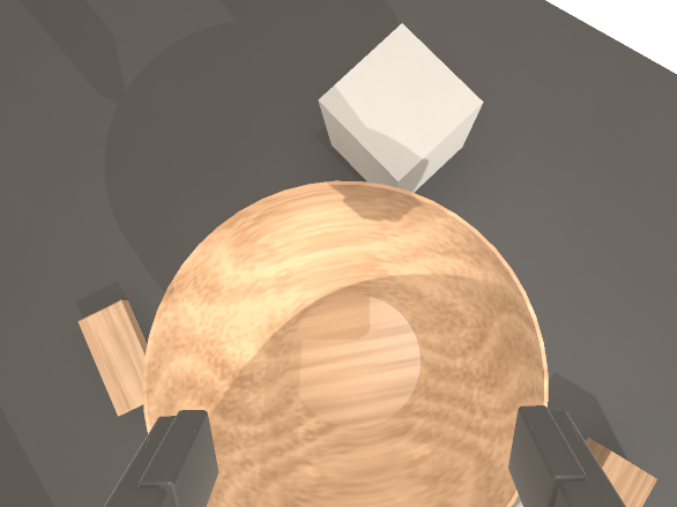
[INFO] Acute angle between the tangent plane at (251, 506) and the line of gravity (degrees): 24
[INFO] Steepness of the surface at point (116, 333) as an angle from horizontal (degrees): 0
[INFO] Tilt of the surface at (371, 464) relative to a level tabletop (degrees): 50
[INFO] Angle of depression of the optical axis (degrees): 80
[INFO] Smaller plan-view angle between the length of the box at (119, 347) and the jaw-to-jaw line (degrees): 64
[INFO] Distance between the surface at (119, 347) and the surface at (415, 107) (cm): 21
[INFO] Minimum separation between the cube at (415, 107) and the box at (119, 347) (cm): 15
